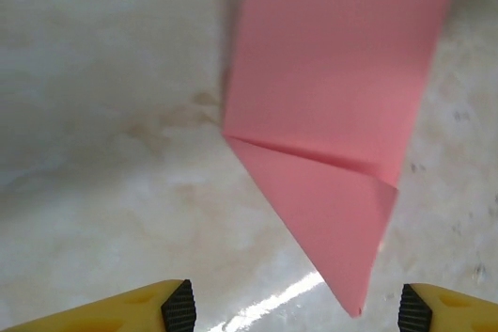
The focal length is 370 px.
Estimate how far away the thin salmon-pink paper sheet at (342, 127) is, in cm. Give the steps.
Real size ~ 9.8 cm
Endpoints: (226, 102), (407, 142)
Apparent size = sqrt((407 - 226)**2 + (142 - 102)**2) = 185 px
Distance = focal length * real size / apparent size = 370 * 9.8 / 185 = 19.6 cm
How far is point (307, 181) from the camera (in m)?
0.199
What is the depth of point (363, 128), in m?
0.193
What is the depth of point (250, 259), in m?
0.201
